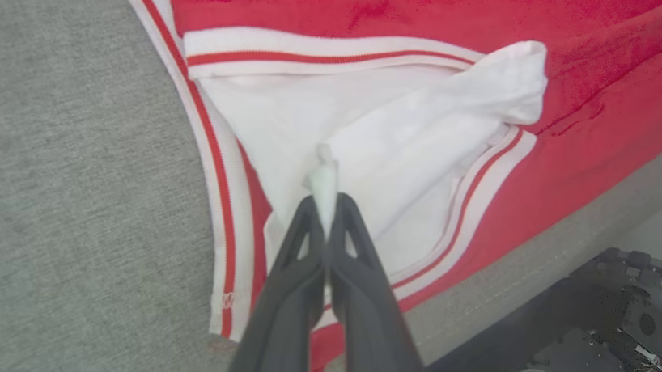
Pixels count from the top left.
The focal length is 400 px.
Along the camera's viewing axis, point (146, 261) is 6.2 inches out.
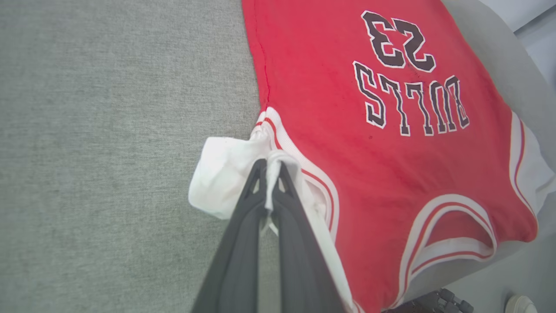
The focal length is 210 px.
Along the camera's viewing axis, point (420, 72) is 9.7 inches out.
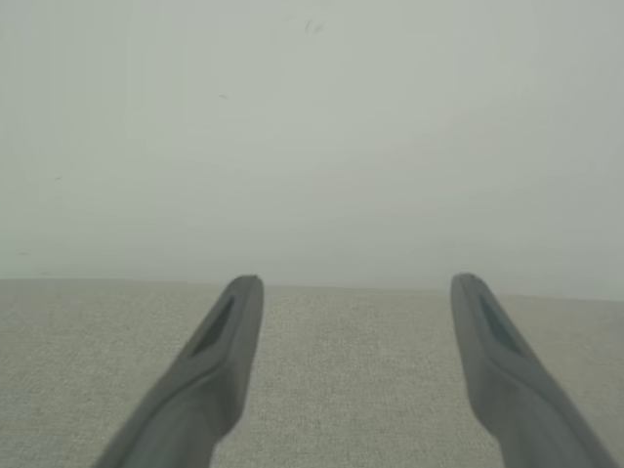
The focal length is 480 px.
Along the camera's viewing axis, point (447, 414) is 12.1 inches out.
